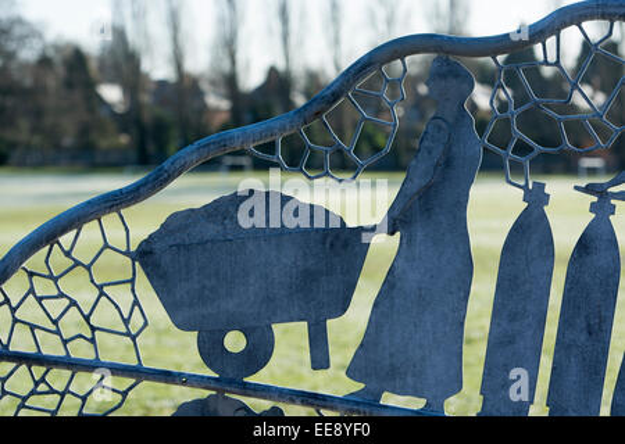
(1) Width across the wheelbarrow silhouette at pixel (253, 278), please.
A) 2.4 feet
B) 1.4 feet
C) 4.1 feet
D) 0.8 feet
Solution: B
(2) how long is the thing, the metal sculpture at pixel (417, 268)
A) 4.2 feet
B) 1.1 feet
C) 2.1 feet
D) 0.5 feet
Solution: C
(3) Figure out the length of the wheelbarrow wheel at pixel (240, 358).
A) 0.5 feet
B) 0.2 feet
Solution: A
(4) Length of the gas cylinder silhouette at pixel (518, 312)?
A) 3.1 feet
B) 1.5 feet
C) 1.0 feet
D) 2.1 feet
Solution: B
